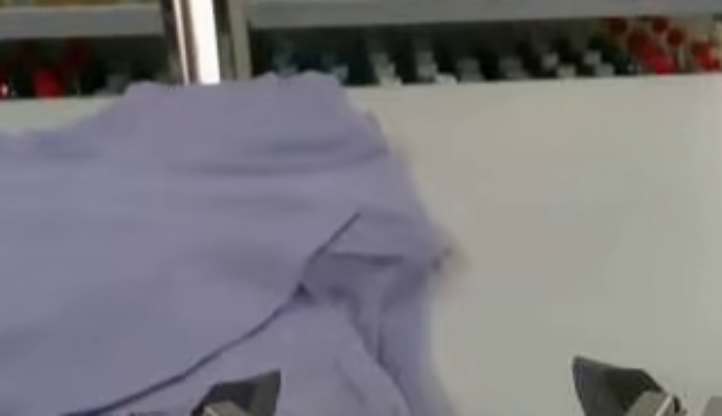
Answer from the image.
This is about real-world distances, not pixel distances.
point-to-point distance the spot at (78, 301)–the spot at (594, 351) ... 21.8 centimeters.
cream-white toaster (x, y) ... Not in view.
farther object (the spot at (16, 57) | the cloth at (19, 252)) ... The spot at (16, 57).
the spot at (93, 168) depth (from camera) ... 43.5 centimeters.
